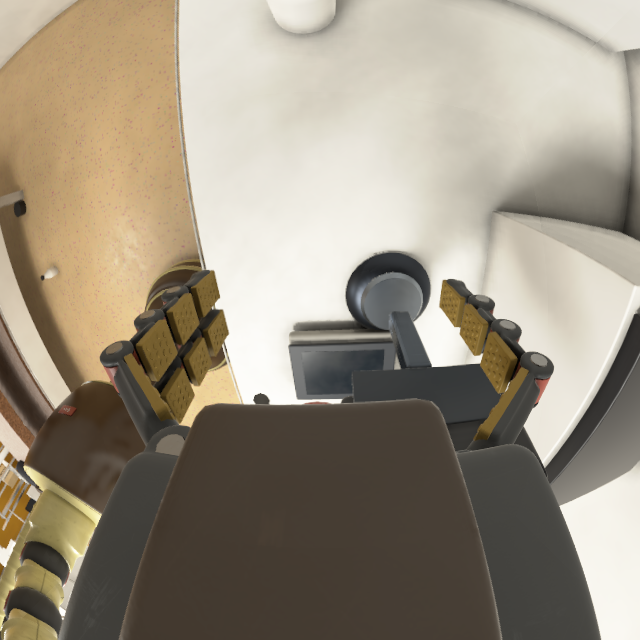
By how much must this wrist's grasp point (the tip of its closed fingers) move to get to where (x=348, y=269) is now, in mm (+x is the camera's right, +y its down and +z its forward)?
(28, -47, 175)

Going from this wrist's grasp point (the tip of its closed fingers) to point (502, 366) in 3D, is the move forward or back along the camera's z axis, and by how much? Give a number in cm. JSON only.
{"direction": "back", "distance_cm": 7.1}

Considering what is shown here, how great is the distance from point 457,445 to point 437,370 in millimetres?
70

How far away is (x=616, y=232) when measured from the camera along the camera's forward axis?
10.39 inches

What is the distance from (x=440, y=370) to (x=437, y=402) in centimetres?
3.5

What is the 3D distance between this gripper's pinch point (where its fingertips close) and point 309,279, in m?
0.188

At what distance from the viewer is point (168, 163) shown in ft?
3.292

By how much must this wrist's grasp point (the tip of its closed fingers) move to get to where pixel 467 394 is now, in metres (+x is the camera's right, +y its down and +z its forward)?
(0.099, 0.067, 0.015)

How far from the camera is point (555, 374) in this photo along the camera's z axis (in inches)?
7.66

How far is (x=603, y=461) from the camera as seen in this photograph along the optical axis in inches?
6.96

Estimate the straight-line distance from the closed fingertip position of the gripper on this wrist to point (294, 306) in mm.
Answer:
207

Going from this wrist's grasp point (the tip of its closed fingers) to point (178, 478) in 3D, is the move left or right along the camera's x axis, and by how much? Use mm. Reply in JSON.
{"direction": "left", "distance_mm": 21}

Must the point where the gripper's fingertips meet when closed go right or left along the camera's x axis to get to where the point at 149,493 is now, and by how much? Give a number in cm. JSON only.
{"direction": "left", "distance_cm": 3.8}

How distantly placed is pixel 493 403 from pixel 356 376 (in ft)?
0.340

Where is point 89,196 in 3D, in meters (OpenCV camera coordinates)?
(-1.172, -0.628, 1.054)

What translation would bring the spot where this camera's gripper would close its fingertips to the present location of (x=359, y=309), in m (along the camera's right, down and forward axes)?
(0.042, 0.001, 0.183)

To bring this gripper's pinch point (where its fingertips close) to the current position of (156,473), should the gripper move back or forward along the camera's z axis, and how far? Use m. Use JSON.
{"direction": "back", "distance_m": 0.123}

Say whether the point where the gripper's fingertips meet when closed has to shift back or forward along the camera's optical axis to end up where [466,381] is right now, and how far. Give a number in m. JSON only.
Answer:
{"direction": "forward", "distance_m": 0.027}

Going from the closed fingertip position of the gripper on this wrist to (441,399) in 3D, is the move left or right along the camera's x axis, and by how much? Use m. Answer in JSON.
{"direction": "right", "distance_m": 0.078}

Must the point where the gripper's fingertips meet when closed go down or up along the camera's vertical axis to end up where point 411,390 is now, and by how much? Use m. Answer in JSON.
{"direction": "down", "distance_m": 0.064}
